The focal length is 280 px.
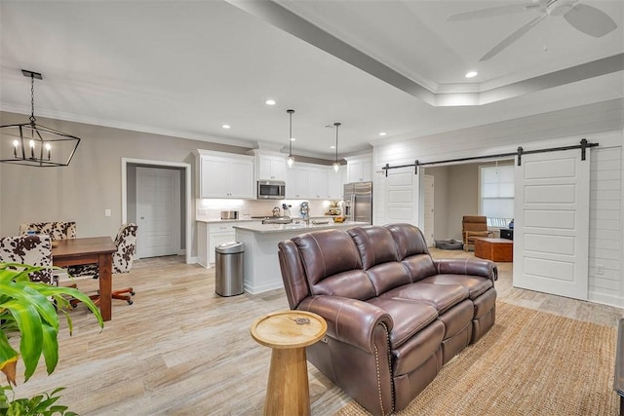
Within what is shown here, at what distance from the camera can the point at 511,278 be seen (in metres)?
4.80

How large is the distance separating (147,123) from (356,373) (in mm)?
5390

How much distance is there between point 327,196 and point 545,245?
16.6 feet

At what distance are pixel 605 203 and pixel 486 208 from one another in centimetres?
471

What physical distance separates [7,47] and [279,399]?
13.0 ft

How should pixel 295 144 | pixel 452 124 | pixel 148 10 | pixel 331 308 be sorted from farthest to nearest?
pixel 295 144 → pixel 452 124 → pixel 148 10 → pixel 331 308

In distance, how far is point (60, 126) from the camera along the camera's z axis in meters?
4.54

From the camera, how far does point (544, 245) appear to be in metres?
4.02

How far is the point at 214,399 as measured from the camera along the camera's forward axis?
1.88 m

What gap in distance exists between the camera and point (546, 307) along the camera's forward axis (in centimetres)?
350

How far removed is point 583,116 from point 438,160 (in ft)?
6.65

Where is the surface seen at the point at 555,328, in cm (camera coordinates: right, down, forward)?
(256, 127, 291)

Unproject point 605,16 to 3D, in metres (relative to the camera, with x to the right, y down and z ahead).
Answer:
(2.44, -1.60, 2.29)

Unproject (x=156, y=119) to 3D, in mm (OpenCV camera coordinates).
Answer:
(-2750, -1569, 4875)

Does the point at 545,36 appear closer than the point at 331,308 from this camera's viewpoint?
No

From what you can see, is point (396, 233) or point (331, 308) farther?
point (396, 233)

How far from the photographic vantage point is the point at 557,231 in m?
3.90

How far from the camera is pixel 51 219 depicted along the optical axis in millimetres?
4469

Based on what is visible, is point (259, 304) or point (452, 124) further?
point (452, 124)

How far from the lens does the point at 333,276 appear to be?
2.25 metres

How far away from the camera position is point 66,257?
9.45ft

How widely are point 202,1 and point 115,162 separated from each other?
4.14m

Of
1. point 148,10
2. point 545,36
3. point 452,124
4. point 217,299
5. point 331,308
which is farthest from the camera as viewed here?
point 452,124
